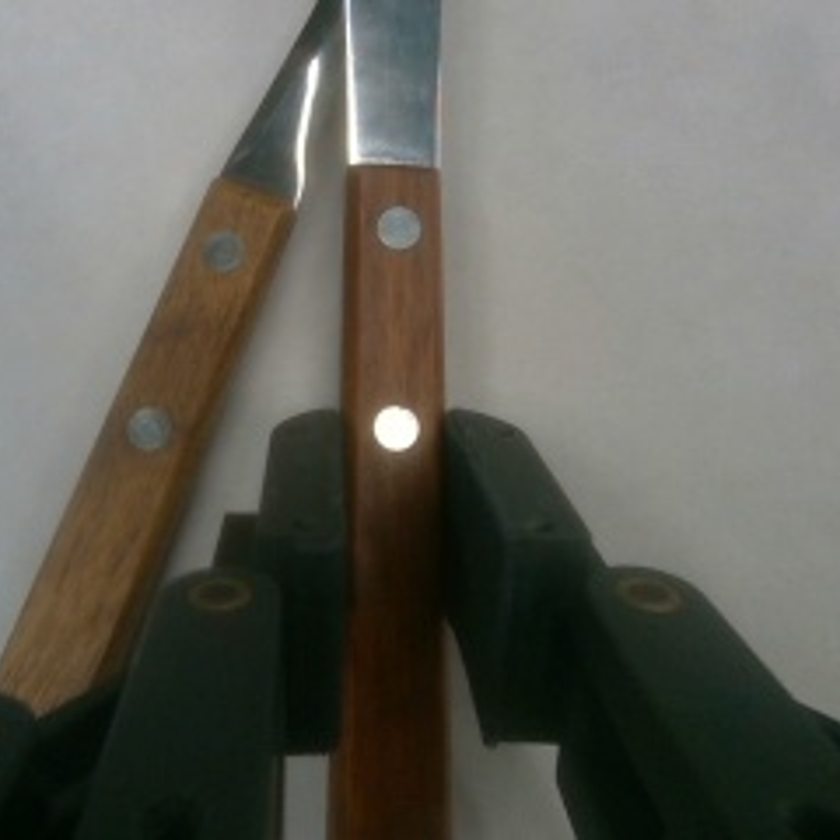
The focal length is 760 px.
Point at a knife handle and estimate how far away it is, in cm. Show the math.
Position in the image: (75, 628)
Edges: (103, 431), (196, 472)
Apparent size = sqrt((196 - 103)^2 + (472 - 431)^2) = 102 px
Actual size: about 1.2 cm
Depth = focal length * actual size / apparent size = 760 * 1.2 / 102 = 8.9 cm
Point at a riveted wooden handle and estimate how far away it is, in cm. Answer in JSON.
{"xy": [390, 771], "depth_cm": 8.2}
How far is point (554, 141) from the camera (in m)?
0.120
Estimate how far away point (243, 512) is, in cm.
10.3
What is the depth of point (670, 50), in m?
0.121
